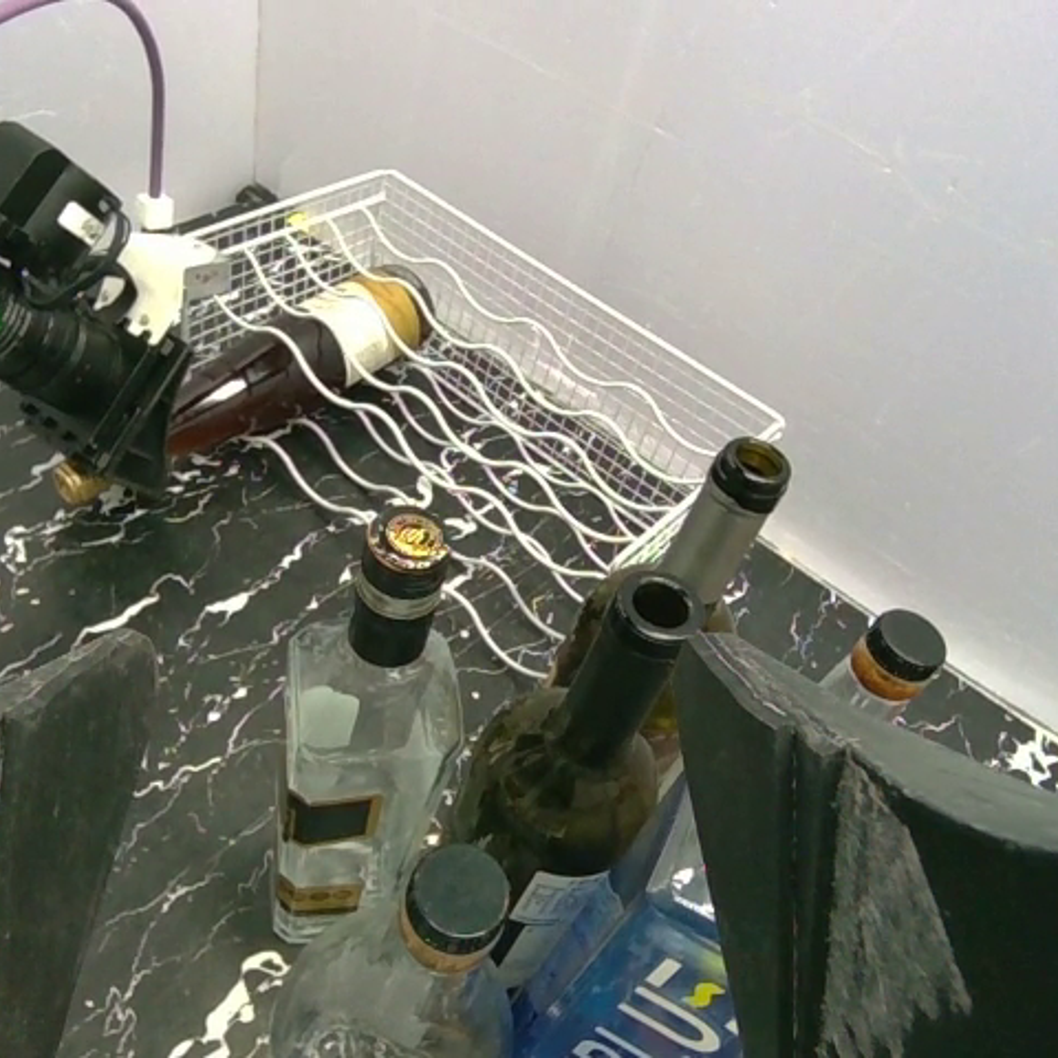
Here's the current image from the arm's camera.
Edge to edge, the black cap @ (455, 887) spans 2.7cm.
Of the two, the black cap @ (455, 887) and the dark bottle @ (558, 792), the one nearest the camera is the black cap.
